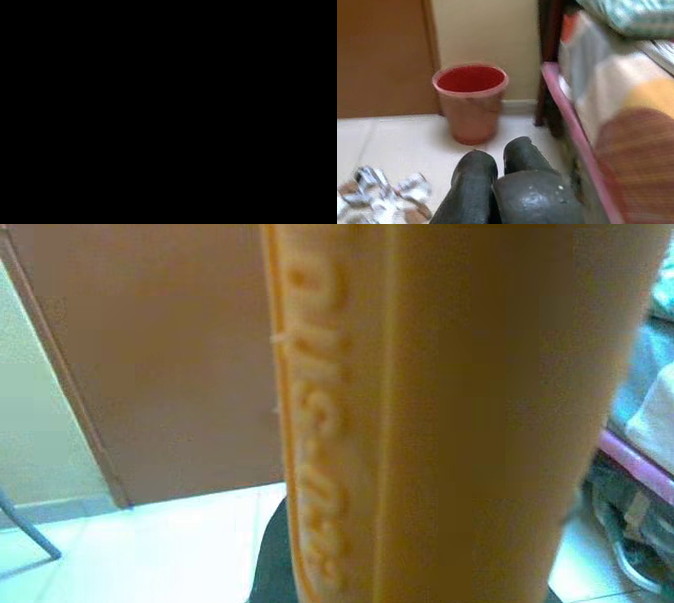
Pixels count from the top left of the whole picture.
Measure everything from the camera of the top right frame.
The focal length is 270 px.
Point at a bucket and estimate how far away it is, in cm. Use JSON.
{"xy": [470, 99], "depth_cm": 102.0}
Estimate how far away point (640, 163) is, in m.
0.507
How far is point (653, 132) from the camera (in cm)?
48.1
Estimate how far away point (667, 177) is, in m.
0.446
